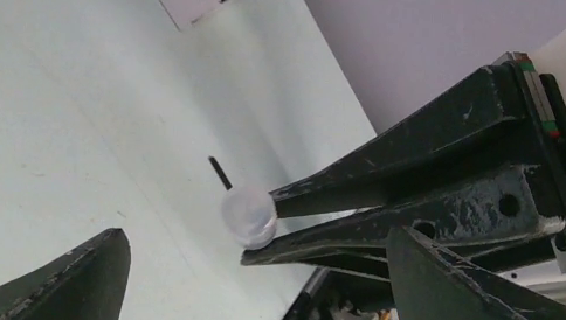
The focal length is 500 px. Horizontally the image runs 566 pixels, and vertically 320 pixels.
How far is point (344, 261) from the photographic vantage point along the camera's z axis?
23.0 centimetres

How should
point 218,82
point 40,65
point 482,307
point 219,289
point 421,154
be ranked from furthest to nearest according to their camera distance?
point 218,82 → point 219,289 → point 40,65 → point 421,154 → point 482,307

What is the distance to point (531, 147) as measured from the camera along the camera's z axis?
16.8cm

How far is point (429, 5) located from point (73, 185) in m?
0.552

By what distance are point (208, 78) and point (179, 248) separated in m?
0.189

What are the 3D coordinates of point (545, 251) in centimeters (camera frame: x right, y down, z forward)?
(9.4, 3.3, 18.2)

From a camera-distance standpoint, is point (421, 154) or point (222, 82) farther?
point (222, 82)

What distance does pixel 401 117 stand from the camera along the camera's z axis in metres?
0.811

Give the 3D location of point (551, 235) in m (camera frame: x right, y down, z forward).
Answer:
(0.088, 0.025, 0.167)

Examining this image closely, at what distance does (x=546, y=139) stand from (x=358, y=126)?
1.922 ft

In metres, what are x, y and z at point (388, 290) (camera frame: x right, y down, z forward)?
(0.114, 0.142, 0.547)

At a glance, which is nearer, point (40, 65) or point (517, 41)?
point (40, 65)

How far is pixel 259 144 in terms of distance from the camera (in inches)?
22.05

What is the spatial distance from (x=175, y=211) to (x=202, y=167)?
0.196 feet

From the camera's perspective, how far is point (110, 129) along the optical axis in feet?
1.371

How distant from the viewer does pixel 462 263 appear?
0.356 feet

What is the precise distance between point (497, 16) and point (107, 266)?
2.254 ft

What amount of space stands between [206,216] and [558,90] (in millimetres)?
346

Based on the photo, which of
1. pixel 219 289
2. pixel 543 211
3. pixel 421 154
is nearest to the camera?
pixel 543 211

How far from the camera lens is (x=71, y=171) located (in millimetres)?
379

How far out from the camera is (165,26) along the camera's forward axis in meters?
0.505

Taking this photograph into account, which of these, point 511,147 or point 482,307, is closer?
point 482,307

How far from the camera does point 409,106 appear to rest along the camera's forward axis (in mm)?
797
